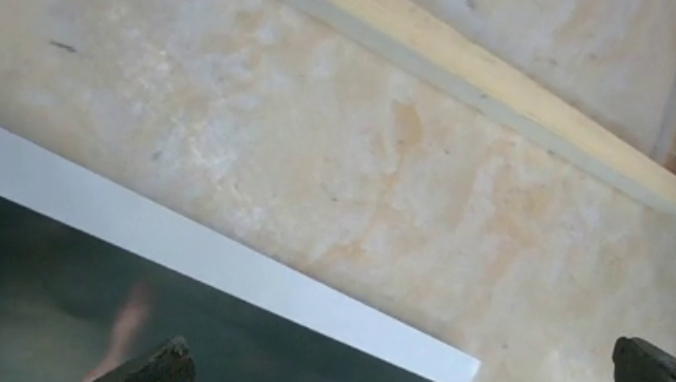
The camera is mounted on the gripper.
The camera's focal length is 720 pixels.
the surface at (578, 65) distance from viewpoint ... 13.2 inches
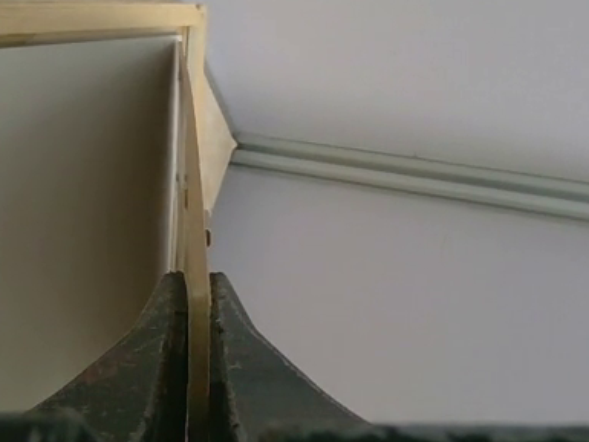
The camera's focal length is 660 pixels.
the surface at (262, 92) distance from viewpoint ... 23.5 inches
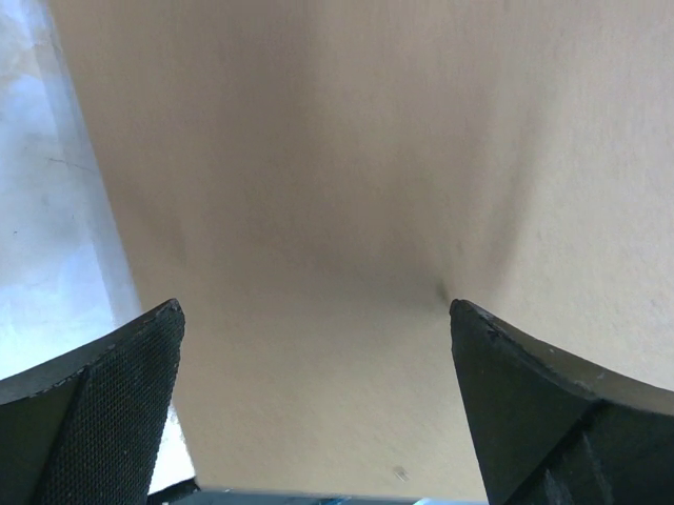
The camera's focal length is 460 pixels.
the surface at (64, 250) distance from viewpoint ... 6.3 inches
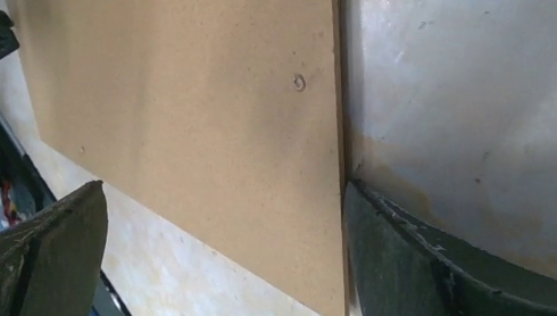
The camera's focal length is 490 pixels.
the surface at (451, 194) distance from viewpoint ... 5.1 inches
